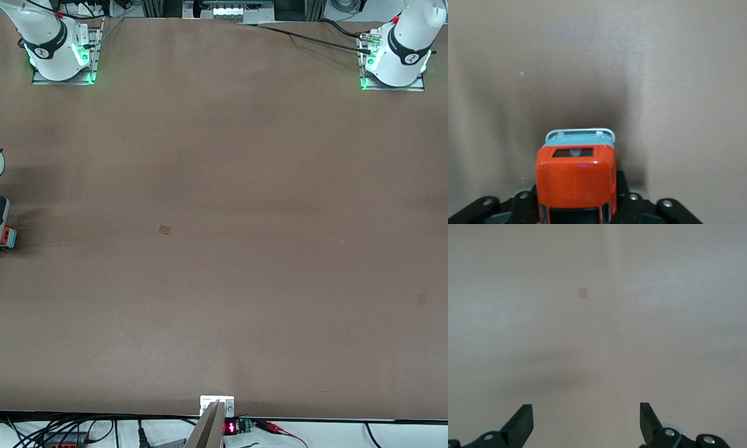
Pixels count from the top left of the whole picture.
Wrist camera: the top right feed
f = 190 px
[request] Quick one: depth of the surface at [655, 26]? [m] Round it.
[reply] Looks like 0.13 m.
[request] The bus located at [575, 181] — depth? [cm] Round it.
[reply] About 10 cm from the camera.
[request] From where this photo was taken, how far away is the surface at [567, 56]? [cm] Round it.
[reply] The surface at [567, 56] sits about 14 cm away.
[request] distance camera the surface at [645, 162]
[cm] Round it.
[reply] It's 15 cm away.
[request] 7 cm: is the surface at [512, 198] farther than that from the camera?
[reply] Yes.
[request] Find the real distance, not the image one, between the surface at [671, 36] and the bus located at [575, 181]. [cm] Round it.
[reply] Close to 12 cm.
